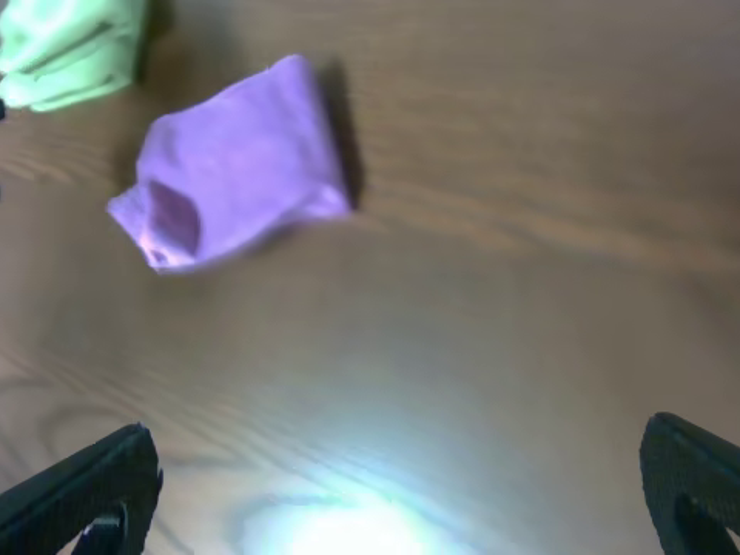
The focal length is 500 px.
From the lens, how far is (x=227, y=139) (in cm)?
36.3

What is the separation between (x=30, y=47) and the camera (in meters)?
0.490

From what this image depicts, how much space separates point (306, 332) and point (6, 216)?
387 mm

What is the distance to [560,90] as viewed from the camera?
32.6cm

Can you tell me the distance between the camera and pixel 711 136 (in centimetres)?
28.3

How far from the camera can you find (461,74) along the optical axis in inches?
14.12

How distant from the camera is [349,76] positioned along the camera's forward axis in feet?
1.306

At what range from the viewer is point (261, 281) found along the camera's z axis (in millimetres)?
383

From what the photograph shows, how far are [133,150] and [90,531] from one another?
1.502ft

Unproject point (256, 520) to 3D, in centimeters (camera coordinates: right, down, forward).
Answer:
(-7.6, 16.3, 33.7)

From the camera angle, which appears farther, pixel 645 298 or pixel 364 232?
pixel 364 232

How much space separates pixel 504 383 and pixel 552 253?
3.31 inches

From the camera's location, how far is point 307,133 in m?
0.351

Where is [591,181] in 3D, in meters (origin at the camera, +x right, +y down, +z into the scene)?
(0.137, -0.060, 0.304)

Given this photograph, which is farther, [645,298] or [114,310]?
[114,310]

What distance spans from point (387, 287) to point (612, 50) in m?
0.215

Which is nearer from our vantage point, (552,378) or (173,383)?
(552,378)

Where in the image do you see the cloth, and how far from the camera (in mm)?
(239,162), 357 mm
